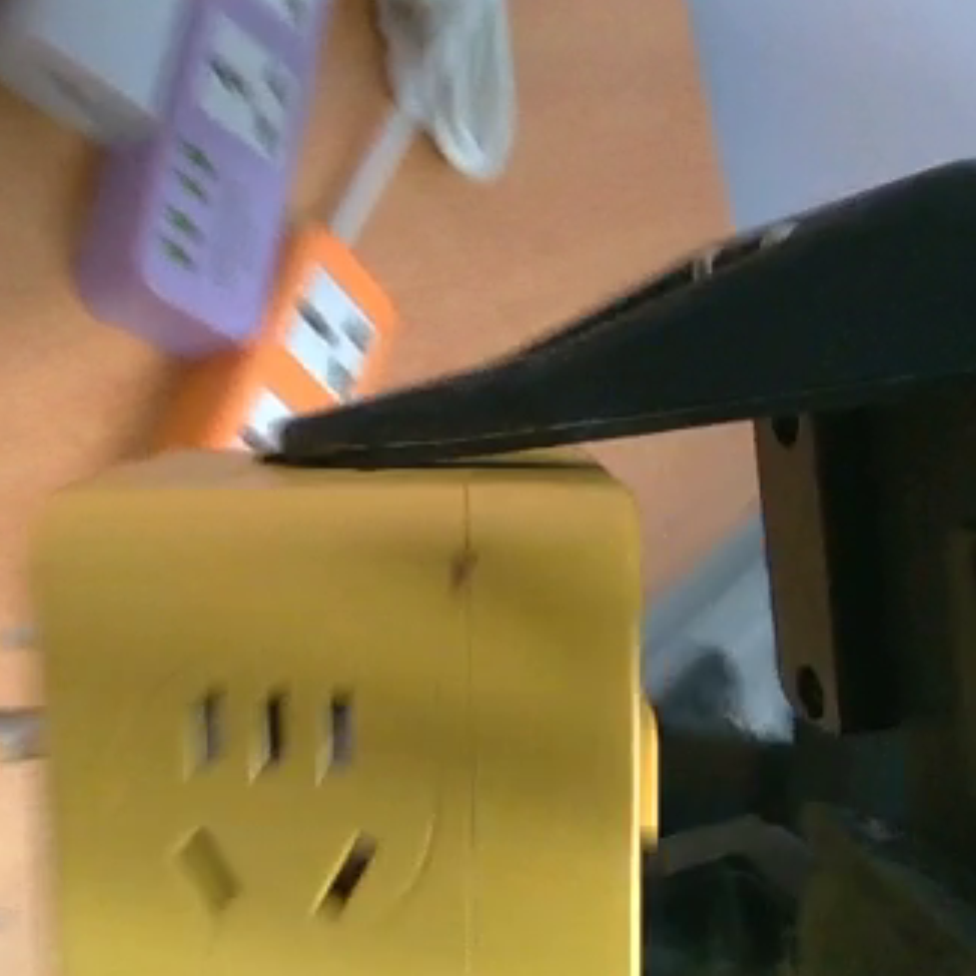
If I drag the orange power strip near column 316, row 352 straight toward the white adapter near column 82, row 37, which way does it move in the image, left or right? Left
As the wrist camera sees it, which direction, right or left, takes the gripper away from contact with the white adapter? Right
